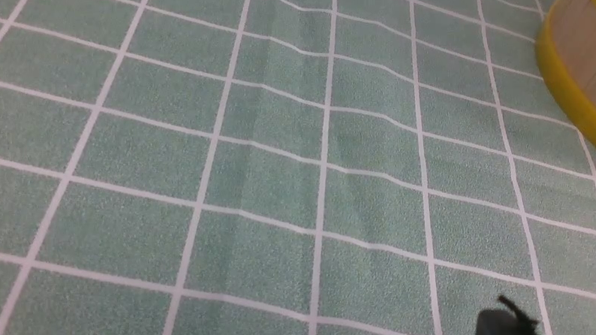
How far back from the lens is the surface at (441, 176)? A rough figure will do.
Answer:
Around 306 mm.
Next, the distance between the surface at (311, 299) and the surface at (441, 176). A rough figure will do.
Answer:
Around 100 mm.
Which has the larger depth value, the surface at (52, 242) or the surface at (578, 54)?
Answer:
The surface at (578, 54).
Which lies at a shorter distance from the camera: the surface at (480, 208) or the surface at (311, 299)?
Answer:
The surface at (311, 299).
